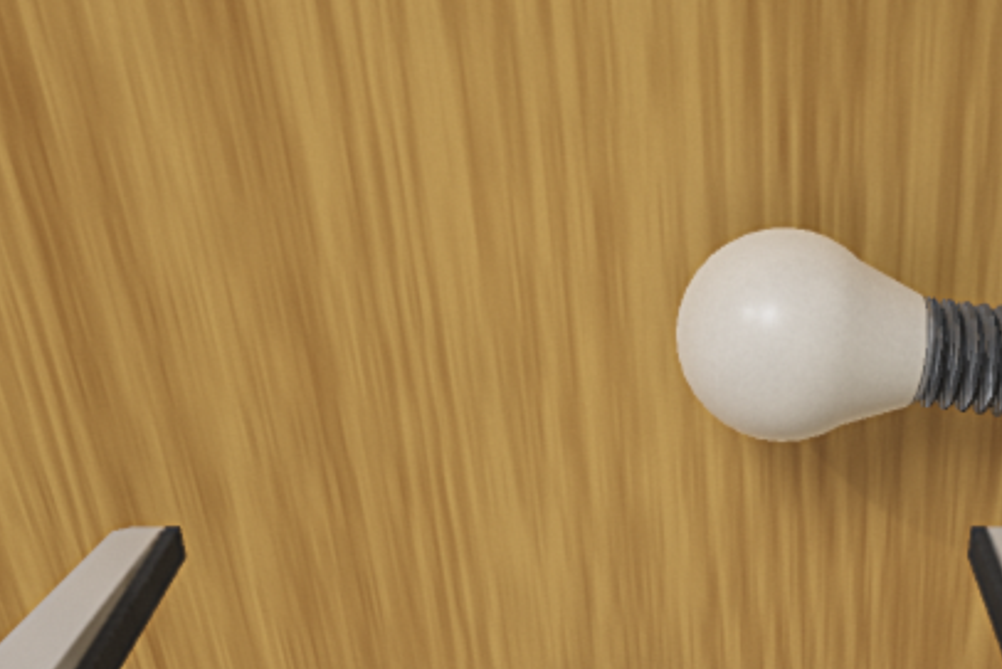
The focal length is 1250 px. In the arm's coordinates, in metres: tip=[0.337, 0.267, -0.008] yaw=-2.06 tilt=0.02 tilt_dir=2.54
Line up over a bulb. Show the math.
Bulb: at (840, 341)
Going straight down, the gripper lands at: (611, 256)
Gap right in the image ≈ 0.032 m
Gap up in the image ≈ -0.001 m
Image right, in the arm's axes = (cos(yaw), sin(yaw)) = (cos(-2.06), sin(-2.06)) = (-0.470, -0.883)
Image up, in the arm's axes = (-sin(yaw), cos(yaw)) = (0.883, -0.470)
Move = gap right * image right + gap up * image up = 0.032 * (-0.470, -0.883) + (-0.001) * (0.883, -0.470) = (-0.016, -0.028) m
Target = tip + move = (0.337, 0.267) + (-0.016, -0.028) = (0.321, 0.239) m
Length of the move = sqrt((-0.016)^2 + (-0.028)^2) = 0.032 m
Lined up before moving (within 0.02 m)? 0.032 >= 0.02, so no
